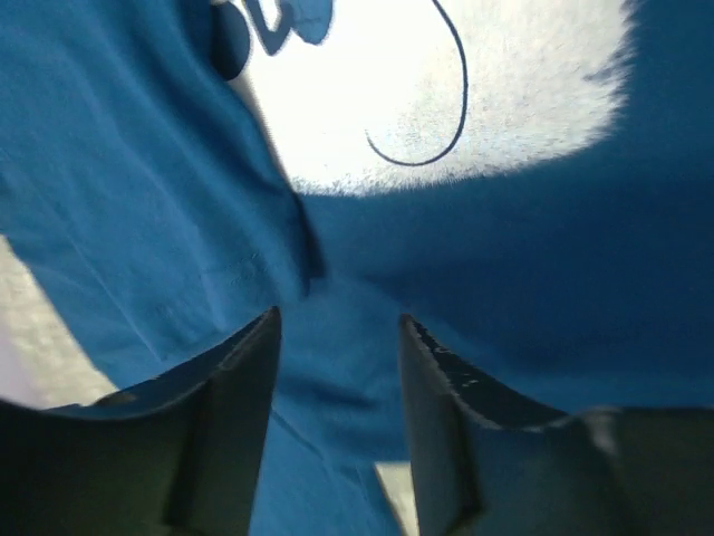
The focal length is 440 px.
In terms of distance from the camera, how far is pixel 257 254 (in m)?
0.168

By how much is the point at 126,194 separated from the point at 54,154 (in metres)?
0.054

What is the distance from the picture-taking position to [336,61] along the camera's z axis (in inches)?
5.23

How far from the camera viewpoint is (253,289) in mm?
173

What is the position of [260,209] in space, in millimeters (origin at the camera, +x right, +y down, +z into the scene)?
(-35, -23, 162)

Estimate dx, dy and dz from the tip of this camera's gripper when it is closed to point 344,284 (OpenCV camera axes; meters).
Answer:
(0.002, -0.013, 0.020)

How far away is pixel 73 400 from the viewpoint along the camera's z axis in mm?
393

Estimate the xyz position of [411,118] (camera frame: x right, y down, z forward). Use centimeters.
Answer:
(1.7, -4.5, 12.9)

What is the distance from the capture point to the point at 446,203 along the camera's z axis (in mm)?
135

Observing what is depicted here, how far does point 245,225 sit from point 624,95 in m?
0.124

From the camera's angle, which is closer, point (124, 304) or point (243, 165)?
point (243, 165)

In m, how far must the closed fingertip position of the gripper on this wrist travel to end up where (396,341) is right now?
0.030

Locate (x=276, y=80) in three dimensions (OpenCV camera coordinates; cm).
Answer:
(-2.7, -6.4, 14.6)

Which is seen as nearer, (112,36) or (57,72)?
(112,36)

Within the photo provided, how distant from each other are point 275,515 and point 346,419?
0.136 meters

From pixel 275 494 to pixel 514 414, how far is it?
244 millimetres

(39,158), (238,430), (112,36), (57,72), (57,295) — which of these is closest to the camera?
(238,430)

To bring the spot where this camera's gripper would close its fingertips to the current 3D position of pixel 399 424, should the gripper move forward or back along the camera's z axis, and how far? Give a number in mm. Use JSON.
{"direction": "forward", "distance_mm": 30}

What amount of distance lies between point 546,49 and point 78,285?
0.288 m

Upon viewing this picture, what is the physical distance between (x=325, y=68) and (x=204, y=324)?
0.143 m

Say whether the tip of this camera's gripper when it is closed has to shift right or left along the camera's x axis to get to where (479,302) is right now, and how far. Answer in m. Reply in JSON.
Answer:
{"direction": "right", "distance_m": 0.047}

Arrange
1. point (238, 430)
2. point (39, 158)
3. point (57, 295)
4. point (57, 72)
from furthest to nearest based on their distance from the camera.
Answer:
point (57, 295) > point (39, 158) > point (57, 72) > point (238, 430)

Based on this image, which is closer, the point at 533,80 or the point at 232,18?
the point at 533,80

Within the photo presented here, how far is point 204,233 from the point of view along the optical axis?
6.71 inches

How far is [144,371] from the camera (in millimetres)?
290

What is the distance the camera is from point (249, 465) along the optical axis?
0.110 m

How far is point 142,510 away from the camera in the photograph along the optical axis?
0.203 ft
